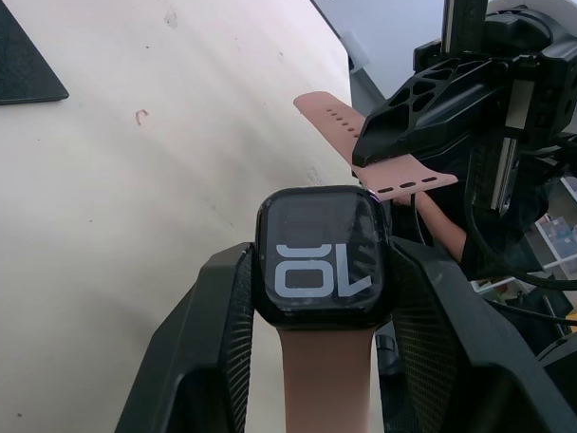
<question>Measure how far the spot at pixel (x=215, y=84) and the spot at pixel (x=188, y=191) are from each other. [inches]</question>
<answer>4.2</answer>
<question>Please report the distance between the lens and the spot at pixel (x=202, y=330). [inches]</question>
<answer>2.5</answer>
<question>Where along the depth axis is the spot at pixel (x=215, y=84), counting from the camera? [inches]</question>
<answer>9.9</answer>
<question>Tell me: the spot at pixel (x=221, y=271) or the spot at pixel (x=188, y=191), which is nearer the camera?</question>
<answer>spot at pixel (x=221, y=271)</answer>
